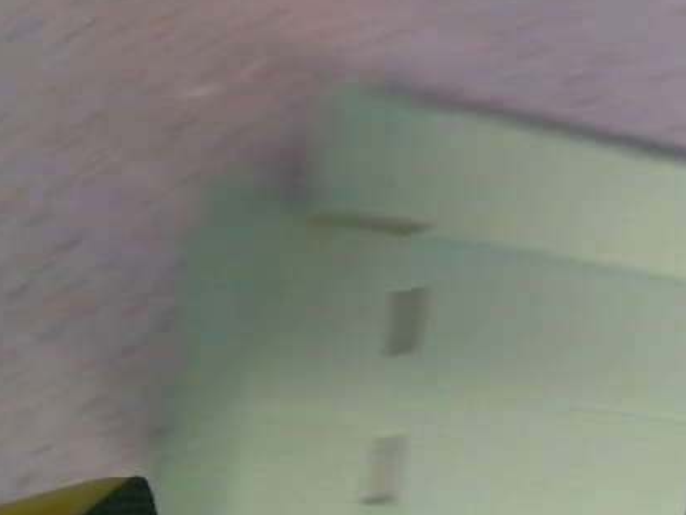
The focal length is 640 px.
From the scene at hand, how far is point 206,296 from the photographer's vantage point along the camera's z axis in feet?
0.655

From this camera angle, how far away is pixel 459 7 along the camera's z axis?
229 mm

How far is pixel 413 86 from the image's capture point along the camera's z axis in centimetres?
22.1

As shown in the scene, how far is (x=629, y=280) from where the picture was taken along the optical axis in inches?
8.37

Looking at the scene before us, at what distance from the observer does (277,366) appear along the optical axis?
0.646 feet

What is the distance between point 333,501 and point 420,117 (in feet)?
0.416

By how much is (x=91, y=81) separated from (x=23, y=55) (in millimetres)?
21

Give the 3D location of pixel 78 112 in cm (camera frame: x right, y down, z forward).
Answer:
(-8.1, -4.5, 20.8)

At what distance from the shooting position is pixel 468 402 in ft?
0.654

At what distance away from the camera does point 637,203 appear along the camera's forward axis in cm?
21.9

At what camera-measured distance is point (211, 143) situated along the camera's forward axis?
21.0 cm

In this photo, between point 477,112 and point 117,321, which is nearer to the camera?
point 117,321

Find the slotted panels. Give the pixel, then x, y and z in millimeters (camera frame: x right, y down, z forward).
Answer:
(576, 379), at (77, 40, 204)

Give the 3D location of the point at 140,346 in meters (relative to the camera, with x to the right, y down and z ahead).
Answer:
(-0.059, 0.026, 0.195)

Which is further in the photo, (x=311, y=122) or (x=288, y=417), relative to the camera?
(x=311, y=122)

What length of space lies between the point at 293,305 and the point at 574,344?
9.3 cm

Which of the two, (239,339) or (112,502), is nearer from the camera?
(112,502)

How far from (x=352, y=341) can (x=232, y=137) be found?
76mm
